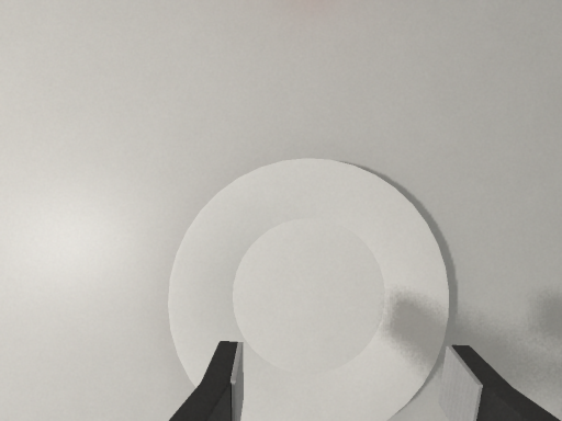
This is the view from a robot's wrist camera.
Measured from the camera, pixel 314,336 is 238 millimeters away.
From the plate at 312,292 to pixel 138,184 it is 144 millimeters.
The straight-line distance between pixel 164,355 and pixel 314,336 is 105 millimeters.
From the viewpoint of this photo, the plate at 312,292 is 240 millimeters away.
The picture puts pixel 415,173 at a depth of 254 millimeters.
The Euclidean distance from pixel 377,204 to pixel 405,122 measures 70 millimeters.
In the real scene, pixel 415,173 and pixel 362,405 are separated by 167 millimeters, point to point.
